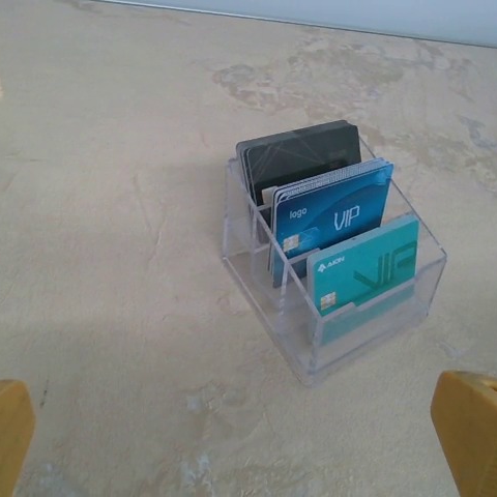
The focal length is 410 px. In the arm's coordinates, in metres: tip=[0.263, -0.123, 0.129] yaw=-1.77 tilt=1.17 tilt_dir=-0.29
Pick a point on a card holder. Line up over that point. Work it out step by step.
Card holder: pixel (317, 344)
Where the gripper would land: (175, 485)
Offset right in the picture ≈ 0.062 m
Offset up in the picture ≈ 0.060 m
Picture right, in the arm's axes = (cos(yaw), sin(yaw)) = (cos(-1.77), sin(-1.77)) = (-0.198, -0.980)
Picture up, in the arm's axes = (-sin(yaw), cos(yaw)) = (0.980, -0.198)
Move = offset right · picture right + offset up · picture up = 0.062 · (-0.198, -0.980) + 0.060 · (0.980, -0.198) = (0.047, -0.073) m
Target = tip + move = (0.263, -0.123) + (0.047, -0.073) = (0.310, -0.196) m
Distance to move = √(0.047² + (-0.073)²) = 0.087 m
Lined up already (within 0.02 m)? 0.087 ≥ 0.02, so no
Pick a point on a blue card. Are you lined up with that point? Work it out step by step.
Blue card: pixel (324, 209)
Where the gripper would land: (175, 485)
Offset right in the picture ≈ 0.067 m
Offset up in the picture ≈ 0.129 m
Picture right, in the arm's axes = (cos(yaw), sin(yaw)) = (cos(-1.77), sin(-1.77)) = (-0.198, -0.980)
Picture up, in the arm's axes = (-sin(yaw), cos(yaw)) = (0.980, -0.198)
Move = offset right · picture right + offset up · picture up = 0.067 · (-0.198, -0.980) + 0.129 · (0.980, -0.198) = (0.113, -0.091) m
Target = tip + move = (0.263, -0.123) + (0.113, -0.091) = (0.376, -0.214) m
Distance to move = √(0.113² + (-0.091)²) = 0.145 m
Lined up (within 0.02 m)? 0.145 ≥ 0.02, so no
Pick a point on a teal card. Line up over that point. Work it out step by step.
Teal card: pixel (356, 269)
Where the gripper would land: (175, 485)
Offset right in the picture ≈ 0.088 m
Offset up in the picture ≈ 0.101 m
Picture right, in the arm's axes = (cos(yaw), sin(yaw)) = (cos(-1.77), sin(-1.77)) = (-0.198, -0.980)
Picture up, in the arm's axes = (-sin(yaw), cos(yaw)) = (0.980, -0.198)
Move = offset right · picture right + offset up · picture up = 0.088 · (-0.198, -0.980) + 0.101 · (0.980, -0.198) = (0.082, -0.106) m
Target = tip + move = (0.263, -0.123) + (0.082, -0.106) = (0.345, -0.229) m
Distance to move = √(0.082² + (-0.106)²) = 0.134 m
Lined up already (within 0.02 m)? 0.134 ≥ 0.02, so no
